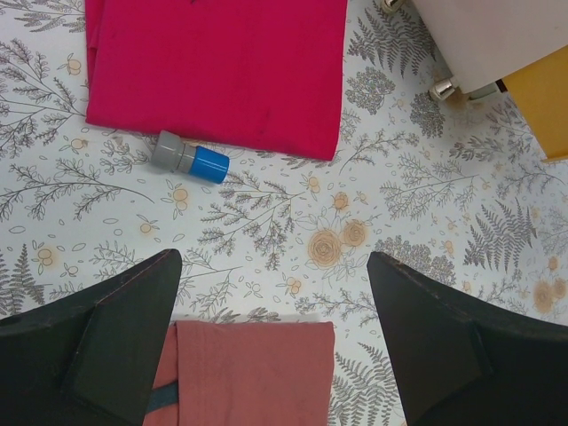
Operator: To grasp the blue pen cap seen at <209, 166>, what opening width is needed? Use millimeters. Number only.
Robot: 31
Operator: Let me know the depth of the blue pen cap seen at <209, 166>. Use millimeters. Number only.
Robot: 307
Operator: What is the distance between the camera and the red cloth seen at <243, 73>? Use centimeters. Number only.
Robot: 33.4
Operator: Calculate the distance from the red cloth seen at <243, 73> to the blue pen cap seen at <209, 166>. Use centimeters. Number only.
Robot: 10.1
